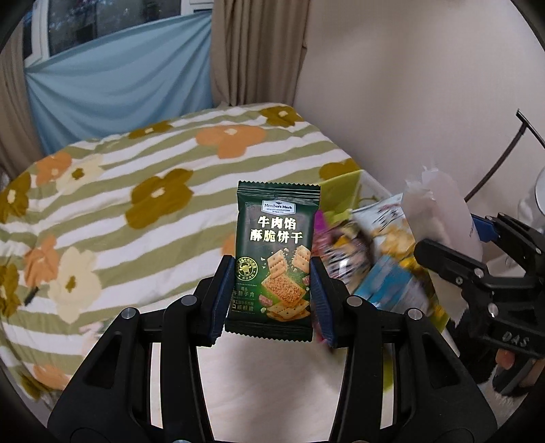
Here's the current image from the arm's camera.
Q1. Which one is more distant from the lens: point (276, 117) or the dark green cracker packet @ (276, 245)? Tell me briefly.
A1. Point (276, 117) is deeper.

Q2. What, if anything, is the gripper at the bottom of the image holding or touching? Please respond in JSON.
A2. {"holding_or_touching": "a dark packet with Chinese text and pictures of crackers"}

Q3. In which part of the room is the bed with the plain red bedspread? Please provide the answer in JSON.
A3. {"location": "beyond the gripper, on the left side of the view", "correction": "the bedspread is not plain red; it is striped in pale and green tones with brown and orange flowers"}

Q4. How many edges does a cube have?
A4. Twelve edges

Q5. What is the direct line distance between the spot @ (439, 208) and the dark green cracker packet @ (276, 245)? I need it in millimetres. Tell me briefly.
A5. Somewhere around 127 millimeters.

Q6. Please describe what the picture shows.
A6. The picture shows a bedroom with a floral striped bed, a window with curtains, a black robotic gripper in the foreground with a snack packet, and a second black robotic arm at the right near a collection of colourful packages.

